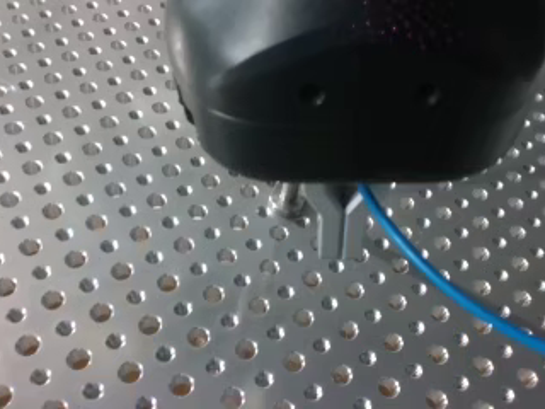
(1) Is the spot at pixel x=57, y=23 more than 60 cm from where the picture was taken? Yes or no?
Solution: No
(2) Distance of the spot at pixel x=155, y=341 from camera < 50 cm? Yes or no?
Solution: Yes
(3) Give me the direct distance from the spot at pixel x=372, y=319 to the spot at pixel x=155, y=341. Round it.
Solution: Around 9 cm
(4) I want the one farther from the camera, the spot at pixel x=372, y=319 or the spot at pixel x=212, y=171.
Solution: The spot at pixel x=212, y=171
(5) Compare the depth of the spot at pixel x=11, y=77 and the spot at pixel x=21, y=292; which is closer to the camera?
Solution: The spot at pixel x=21, y=292
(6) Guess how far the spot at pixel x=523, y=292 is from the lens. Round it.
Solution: Around 24 cm
